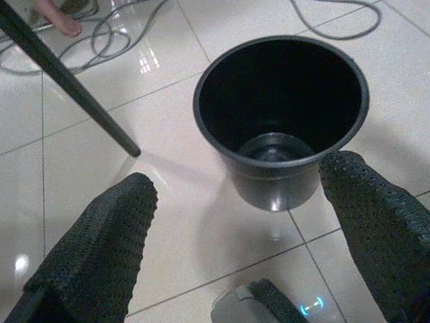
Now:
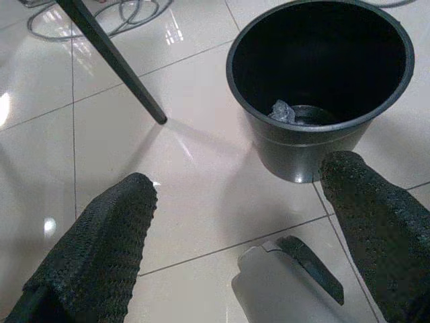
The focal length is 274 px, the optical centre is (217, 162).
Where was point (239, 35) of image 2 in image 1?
[206, 71]
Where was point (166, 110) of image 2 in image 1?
[139, 143]
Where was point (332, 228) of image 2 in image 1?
[310, 256]
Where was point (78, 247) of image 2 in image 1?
on the gripper
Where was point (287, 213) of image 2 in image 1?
[265, 242]
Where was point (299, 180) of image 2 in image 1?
[275, 209]
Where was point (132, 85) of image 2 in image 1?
[103, 121]
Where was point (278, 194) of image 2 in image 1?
[255, 223]
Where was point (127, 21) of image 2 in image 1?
[99, 55]
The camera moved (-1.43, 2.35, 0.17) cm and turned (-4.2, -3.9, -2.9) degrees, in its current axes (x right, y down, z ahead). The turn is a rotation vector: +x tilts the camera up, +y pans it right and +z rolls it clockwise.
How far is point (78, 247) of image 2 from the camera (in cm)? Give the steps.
Same point in image 1: it moves with the camera, so can't triangulate
Depth ≈ 6.1 cm
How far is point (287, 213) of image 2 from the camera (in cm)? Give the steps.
Same point in image 1: (265, 242)
Lens distortion: small
Without the rotation = (265, 242) rotated by (4.2, 3.9, 2.9) degrees = (280, 224)
Parallax in y = 224 − 213 = 11 px
Pixels from centre = 224 − 162 = 62 px
Depth = (focal length × move down − pixels from centre × move ahead) / parallax = (274 × 2.35 − 62 × 0.17) / 11 = (643.9 − 10.54) / 11 = 633.36 / 11 = 57.6 cm
